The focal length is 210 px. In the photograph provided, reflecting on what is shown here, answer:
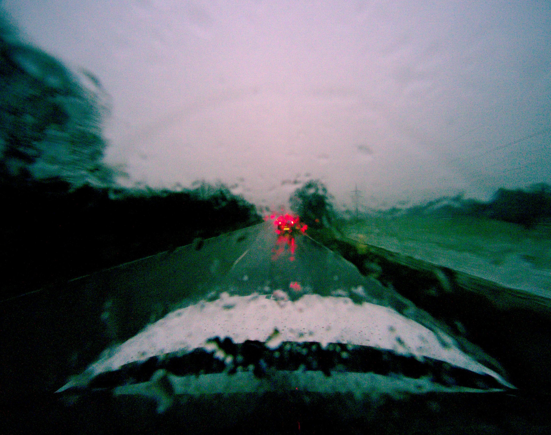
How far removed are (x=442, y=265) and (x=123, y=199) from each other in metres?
24.8

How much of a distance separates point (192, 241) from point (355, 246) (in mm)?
10084

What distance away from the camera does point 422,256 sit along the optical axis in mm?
20890

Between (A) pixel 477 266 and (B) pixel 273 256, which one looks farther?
(A) pixel 477 266

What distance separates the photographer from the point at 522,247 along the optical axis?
24.4 meters

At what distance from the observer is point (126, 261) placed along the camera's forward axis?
24.2 ft

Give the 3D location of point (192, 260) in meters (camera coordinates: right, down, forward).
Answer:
(-3.23, 1.61, 7.64)

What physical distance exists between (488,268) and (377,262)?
53.0ft

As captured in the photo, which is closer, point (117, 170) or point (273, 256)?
point (273, 256)

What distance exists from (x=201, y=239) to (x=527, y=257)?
95.0ft

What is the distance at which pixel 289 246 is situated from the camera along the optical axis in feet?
61.1

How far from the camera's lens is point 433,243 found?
30.6 meters

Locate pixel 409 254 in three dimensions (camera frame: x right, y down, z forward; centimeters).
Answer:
(1393, 406, 2213)

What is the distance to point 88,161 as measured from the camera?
1177cm

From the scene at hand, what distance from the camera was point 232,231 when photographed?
77.9 feet

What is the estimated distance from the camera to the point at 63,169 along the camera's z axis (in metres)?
11.4

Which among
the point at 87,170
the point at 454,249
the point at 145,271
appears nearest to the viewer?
the point at 145,271

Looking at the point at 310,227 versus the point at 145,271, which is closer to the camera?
the point at 145,271

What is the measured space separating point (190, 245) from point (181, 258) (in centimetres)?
430

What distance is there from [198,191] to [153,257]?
2518 centimetres

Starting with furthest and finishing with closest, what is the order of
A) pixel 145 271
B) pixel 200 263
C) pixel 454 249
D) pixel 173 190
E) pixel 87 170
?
pixel 454 249, pixel 173 190, pixel 87 170, pixel 200 263, pixel 145 271

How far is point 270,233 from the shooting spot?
61.2 feet

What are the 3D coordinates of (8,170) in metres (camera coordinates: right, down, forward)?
(-11.80, -1.99, 8.98)
